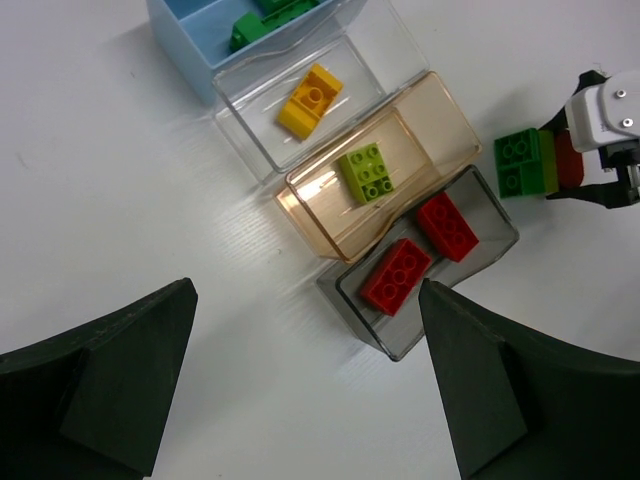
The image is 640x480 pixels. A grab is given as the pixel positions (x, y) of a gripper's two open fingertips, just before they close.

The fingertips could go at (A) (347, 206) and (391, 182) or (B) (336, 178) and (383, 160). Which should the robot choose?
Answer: B

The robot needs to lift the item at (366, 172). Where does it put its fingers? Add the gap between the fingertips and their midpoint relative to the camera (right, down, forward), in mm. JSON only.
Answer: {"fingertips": [[339, 191], [390, 171]], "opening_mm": 55, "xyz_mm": [38, -54, 358]}

